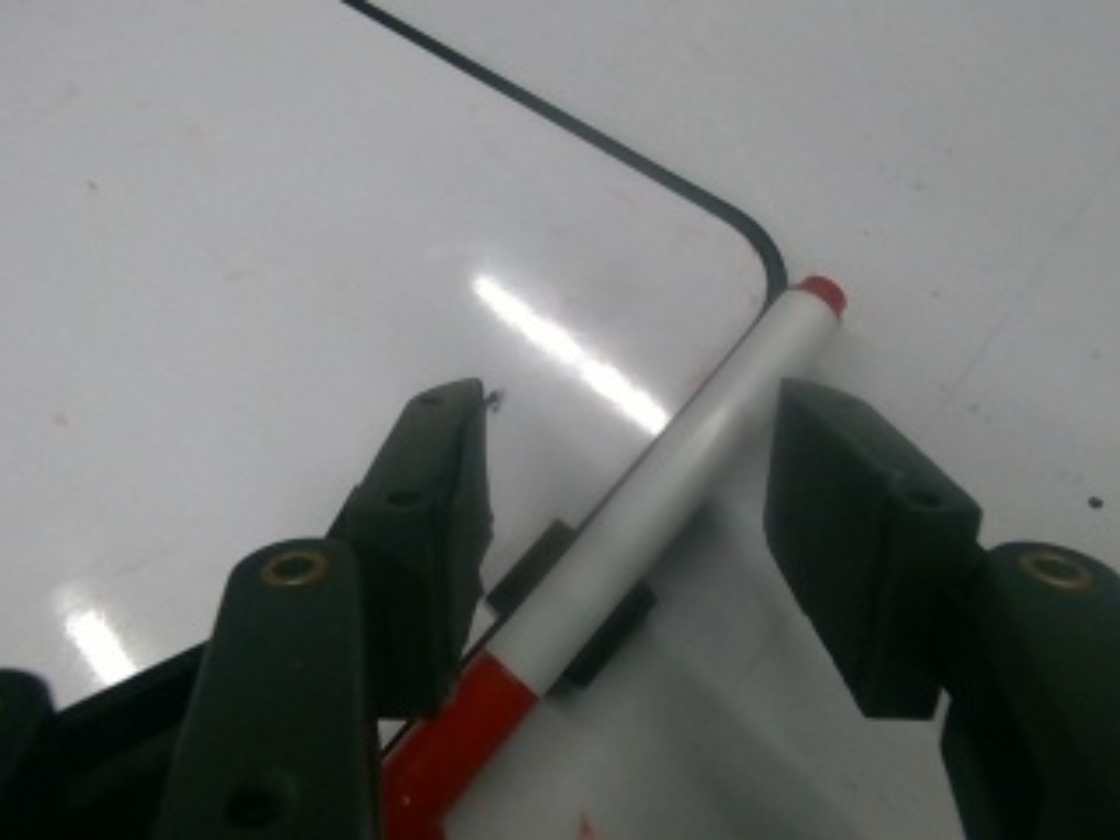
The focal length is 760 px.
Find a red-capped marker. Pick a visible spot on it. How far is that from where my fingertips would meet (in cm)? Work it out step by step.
Where the fingertips would meet: at (629, 463), depth: about 11.2 cm
Red-capped marker: at (670, 491), depth: about 11.5 cm
Ahead = object depth - fingertip depth = 11.5 - 11.2 = 0.3 cm
Right of the fingertips: about 0.6 cm
Down from the fingertips: about 0.4 cm
Distance = sqrt(ahead^2 + right^2 + down^2) = sqrt(0.3^2 + 0.6^2 + 0.4^2) = 0.8 cm
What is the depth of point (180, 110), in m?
0.16
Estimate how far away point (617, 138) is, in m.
0.15
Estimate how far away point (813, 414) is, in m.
0.09
